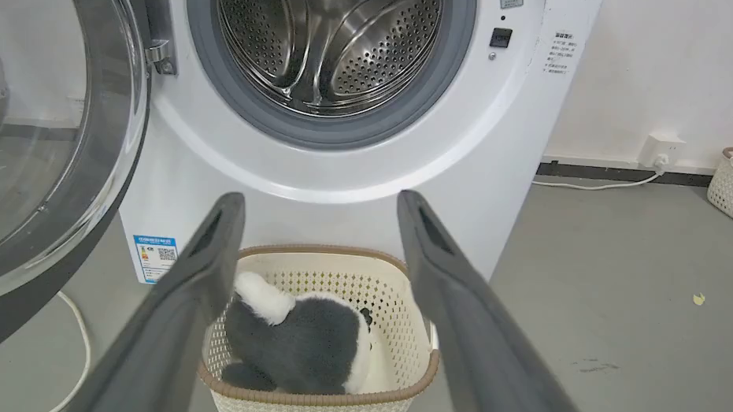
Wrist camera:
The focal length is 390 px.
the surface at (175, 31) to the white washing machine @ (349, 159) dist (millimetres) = 277
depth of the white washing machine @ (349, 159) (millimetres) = 547
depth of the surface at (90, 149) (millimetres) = 324
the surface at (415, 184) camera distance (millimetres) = 556
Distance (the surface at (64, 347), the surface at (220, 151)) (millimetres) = 406
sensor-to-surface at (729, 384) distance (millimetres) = 690
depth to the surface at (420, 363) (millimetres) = 506
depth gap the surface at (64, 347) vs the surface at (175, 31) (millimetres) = 137
